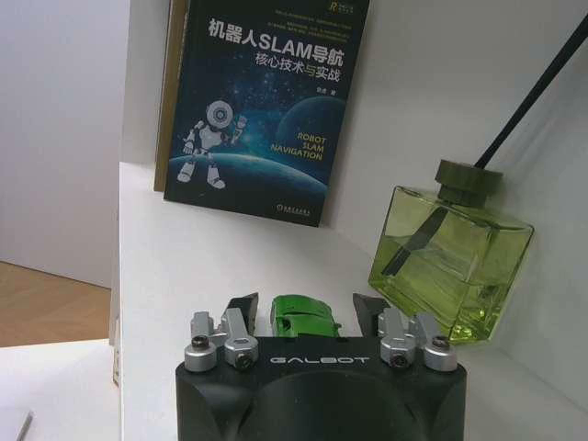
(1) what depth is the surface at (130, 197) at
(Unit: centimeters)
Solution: 40.5 centimeters
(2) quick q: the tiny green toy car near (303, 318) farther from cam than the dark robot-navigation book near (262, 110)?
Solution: no
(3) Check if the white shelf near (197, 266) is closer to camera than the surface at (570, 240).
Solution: no
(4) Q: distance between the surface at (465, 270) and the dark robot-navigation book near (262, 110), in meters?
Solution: 0.274 meters
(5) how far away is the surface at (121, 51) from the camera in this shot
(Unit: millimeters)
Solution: 1723 millimeters
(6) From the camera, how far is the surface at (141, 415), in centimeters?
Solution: 14.4 centimeters
